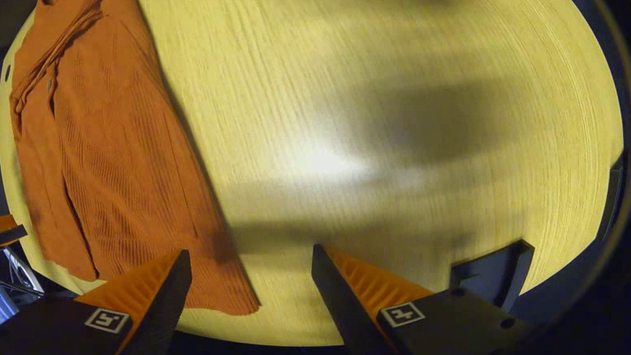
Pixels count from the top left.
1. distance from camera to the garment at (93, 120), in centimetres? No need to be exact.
18 centimetres.
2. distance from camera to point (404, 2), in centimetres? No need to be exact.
12 centimetres.
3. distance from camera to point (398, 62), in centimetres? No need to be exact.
13 centimetres.
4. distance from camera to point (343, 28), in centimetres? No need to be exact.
14 centimetres.
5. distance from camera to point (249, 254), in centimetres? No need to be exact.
17 centimetres.
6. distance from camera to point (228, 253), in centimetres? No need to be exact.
17 centimetres.
